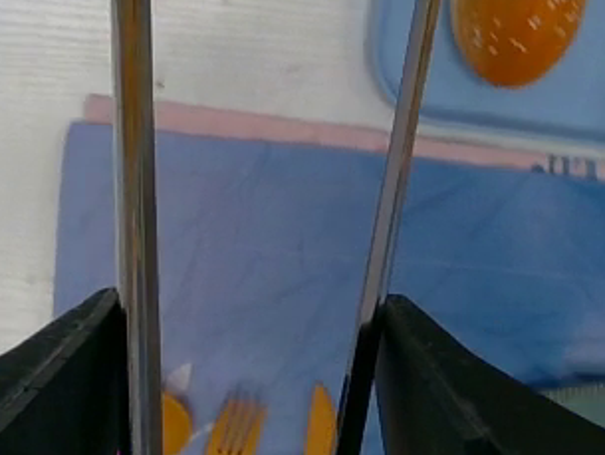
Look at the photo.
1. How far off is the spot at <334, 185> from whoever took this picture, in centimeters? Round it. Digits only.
35
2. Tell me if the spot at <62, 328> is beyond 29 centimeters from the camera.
Nope
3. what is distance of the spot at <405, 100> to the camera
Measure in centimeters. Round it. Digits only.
35
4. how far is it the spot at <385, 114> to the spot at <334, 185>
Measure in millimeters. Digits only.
40
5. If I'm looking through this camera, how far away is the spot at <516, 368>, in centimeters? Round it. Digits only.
38
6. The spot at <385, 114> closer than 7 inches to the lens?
Nope
